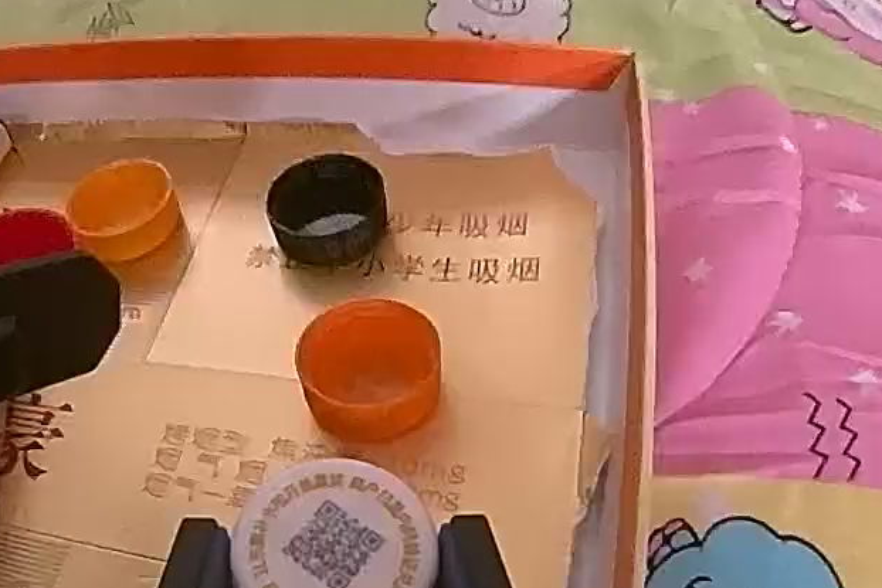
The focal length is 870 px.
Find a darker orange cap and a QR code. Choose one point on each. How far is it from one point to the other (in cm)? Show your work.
Darker orange cap: pixel (370, 371), depth ~ 19.0 cm
QR code: pixel (338, 566), depth ~ 11.6 cm
Gap in the image plane ~ 2.3 cm
Depth gap = 19.0 - 11.6 = 7.4 cm
Total distance = sqrt(gap in the image plane**2 + depth gap**2) = sqrt(2.3**2 + 7.4**2) = 7.7 cm
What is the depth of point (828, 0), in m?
0.270
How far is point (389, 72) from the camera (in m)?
0.231
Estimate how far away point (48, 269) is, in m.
0.121
